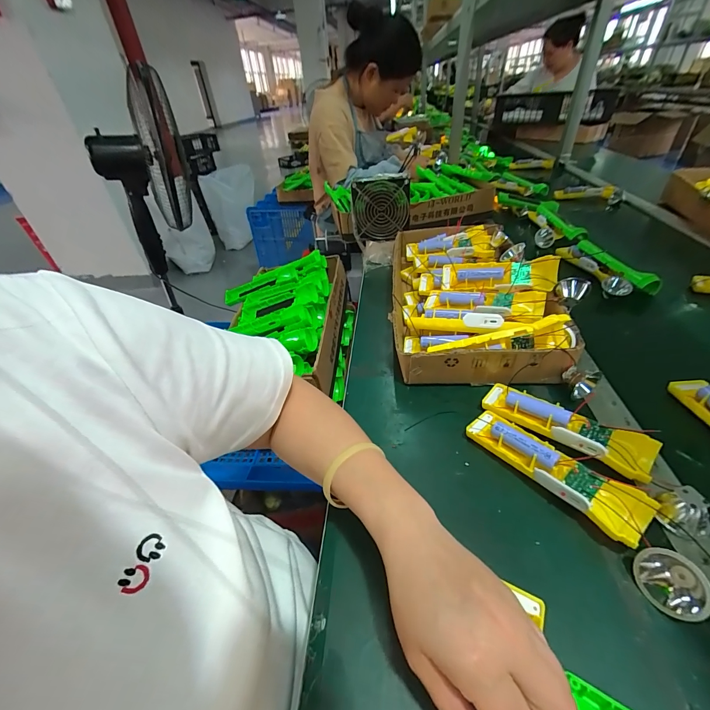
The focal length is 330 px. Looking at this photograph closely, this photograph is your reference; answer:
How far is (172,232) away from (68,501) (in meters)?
2.52

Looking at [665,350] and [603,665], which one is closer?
[603,665]

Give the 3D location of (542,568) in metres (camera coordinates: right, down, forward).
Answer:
(0.155, 0.176, 0.273)

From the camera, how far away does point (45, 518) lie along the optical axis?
0.14 metres

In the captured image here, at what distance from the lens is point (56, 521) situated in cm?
14.7

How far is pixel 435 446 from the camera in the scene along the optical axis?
371 millimetres

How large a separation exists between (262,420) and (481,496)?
8.77 inches

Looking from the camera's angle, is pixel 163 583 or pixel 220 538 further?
pixel 220 538

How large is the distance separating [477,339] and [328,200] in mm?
1005

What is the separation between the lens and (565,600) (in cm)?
25.6

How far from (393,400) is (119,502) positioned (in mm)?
316

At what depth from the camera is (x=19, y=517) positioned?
13.9 centimetres

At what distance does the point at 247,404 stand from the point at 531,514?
276 millimetres

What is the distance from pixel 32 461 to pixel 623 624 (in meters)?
0.38

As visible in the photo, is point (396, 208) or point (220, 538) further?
point (396, 208)

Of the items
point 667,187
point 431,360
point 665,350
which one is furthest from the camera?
point 667,187

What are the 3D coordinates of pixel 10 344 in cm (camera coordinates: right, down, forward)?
(-15.6, -0.5, 15.3)

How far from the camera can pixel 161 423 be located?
0.20 metres

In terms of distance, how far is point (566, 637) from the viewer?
0.24 metres

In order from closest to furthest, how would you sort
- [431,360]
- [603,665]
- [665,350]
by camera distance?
[603,665] → [431,360] → [665,350]

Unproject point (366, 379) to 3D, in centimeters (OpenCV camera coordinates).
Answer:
(1.7, 3.4, 46.8)

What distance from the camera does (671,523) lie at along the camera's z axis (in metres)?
0.29

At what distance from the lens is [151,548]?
169mm
